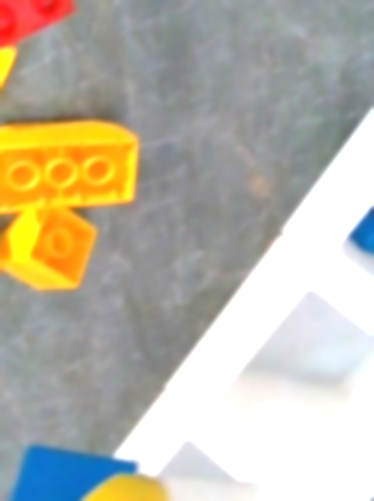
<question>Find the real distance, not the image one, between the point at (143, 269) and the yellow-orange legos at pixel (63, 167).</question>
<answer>about 9.1 centimeters</answer>
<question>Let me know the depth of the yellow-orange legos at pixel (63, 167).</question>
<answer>about 27.8 centimeters</answer>
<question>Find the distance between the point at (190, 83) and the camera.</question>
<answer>about 29.2 centimeters</answer>
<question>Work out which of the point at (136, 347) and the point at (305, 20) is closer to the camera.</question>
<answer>the point at (305, 20)</answer>
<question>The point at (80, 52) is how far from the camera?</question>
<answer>about 26.5 centimeters</answer>
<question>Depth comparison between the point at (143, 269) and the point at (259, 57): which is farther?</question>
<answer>the point at (143, 269)</answer>
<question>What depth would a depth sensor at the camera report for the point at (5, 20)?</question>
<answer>about 21.2 centimeters</answer>
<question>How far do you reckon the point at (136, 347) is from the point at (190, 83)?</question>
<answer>about 16.9 centimeters</answer>
